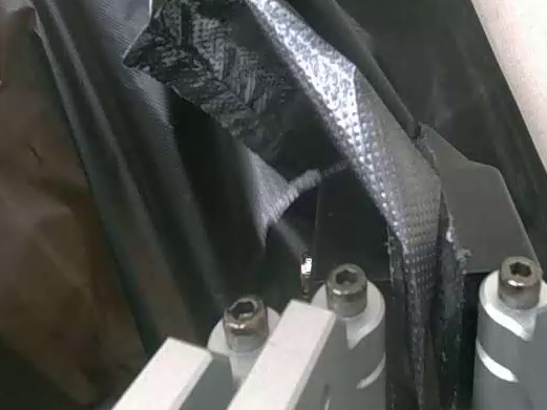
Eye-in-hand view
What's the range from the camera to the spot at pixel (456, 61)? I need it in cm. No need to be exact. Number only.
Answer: 27
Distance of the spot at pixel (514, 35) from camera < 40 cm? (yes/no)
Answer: yes
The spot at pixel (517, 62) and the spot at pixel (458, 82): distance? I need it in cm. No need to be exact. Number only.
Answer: 5
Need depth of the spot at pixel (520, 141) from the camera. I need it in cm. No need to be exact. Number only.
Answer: 28
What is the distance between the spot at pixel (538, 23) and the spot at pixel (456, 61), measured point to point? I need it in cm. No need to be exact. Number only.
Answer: 6
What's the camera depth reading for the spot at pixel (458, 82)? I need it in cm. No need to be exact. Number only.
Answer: 27
